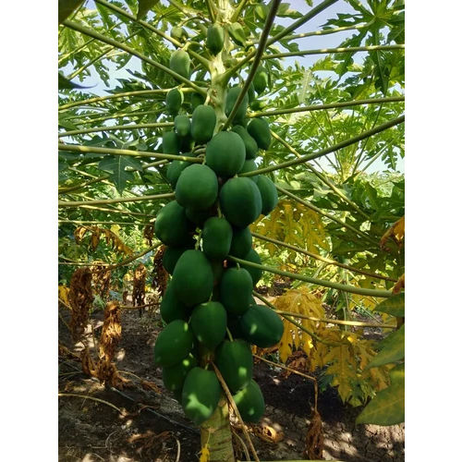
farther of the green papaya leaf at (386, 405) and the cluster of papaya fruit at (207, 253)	the cluster of papaya fruit
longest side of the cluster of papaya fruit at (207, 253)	1.4 m
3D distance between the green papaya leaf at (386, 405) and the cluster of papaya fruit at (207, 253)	1.0 m
